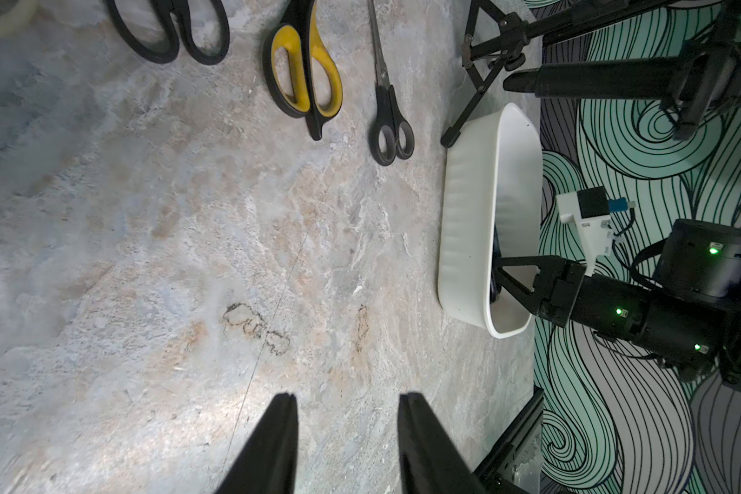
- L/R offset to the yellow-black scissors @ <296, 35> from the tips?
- Left 3.5 centimeters
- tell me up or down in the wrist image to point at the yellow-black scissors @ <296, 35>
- Up
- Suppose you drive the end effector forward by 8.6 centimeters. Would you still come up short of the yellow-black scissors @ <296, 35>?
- Yep
